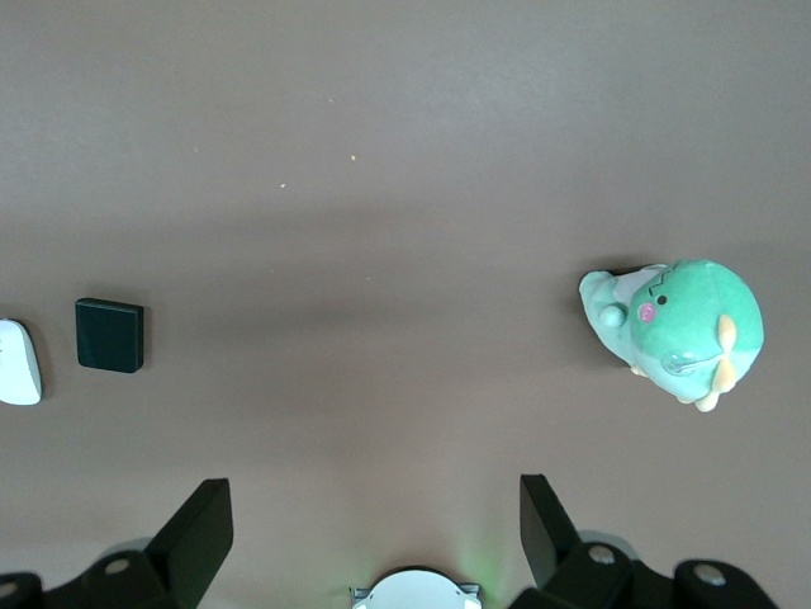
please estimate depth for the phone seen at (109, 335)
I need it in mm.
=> Approx. 576 millimetres
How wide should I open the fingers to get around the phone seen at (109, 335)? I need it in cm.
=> Approx. 7.9 centimetres
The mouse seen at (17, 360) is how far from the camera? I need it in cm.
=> Approx. 58.9 centimetres
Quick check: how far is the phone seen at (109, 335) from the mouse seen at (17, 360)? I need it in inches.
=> Approx. 4.9 inches
